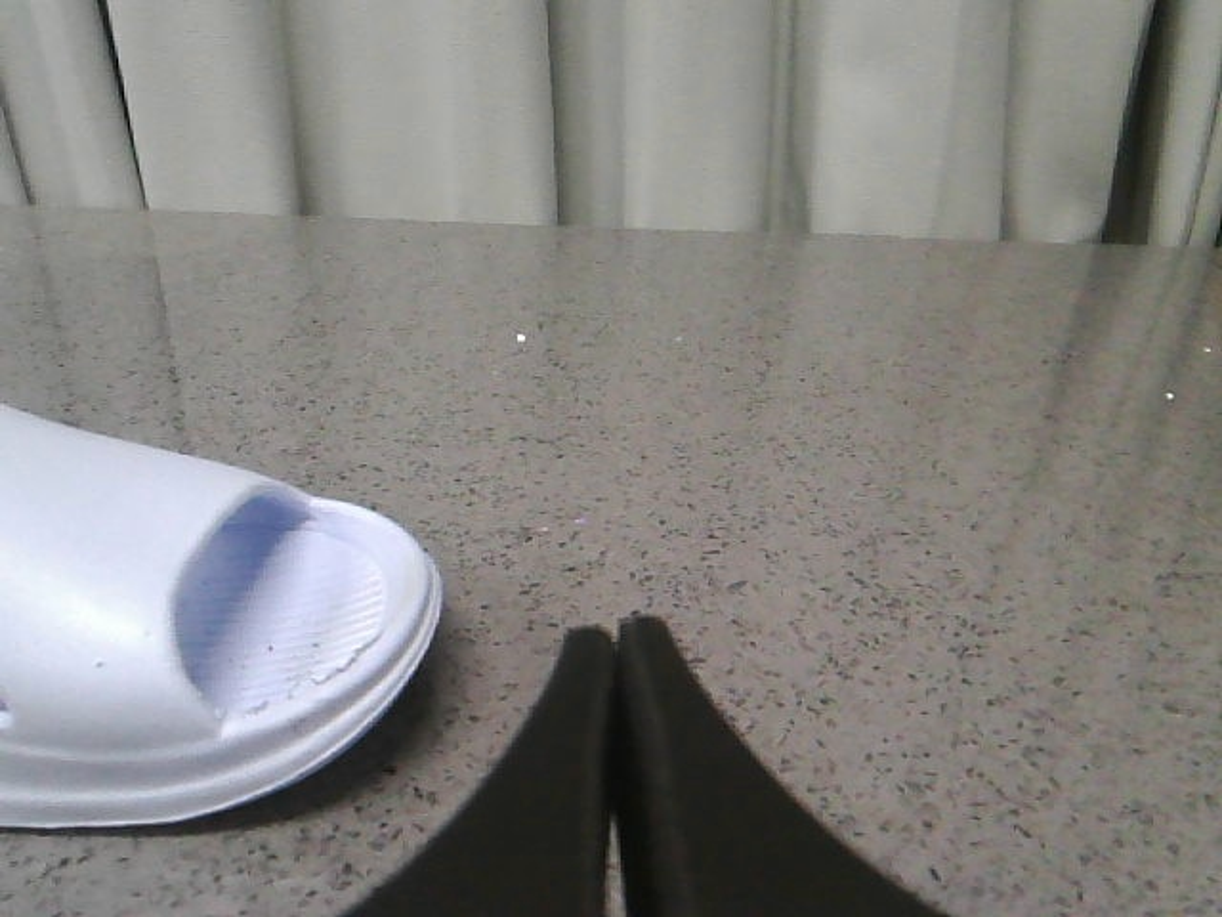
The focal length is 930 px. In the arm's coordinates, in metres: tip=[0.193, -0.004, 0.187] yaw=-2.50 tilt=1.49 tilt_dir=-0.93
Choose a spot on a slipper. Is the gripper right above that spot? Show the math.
Slipper: at (210, 621)
Where the gripper would land: below the image
Offset right in the image ≈ -0.089 m
Offset up in the image ≈ 0.079 m
Image right, in the arm's axes = (cos(yaw), sin(yaw)) = (cos(-2.50), sin(-2.50)) = (-0.801, -0.598)
Image up, in the arm's axes = (-sin(yaw), cos(yaw)) = (0.598, -0.801)
Move = offset right * image right + offset up * image up = -0.089 * (-0.801, -0.598) + 0.079 * (0.598, -0.801) = (0.119, -0.010) m
New position = tip + move = (0.193, -0.004) + (0.119, -0.010) = (0.312, -0.014) m
Length of the move = sqrt(0.119^2 + (-0.010)^2) = 0.119 m
Lined up (within 0.02 m)? 0.119 >= 0.02, so no
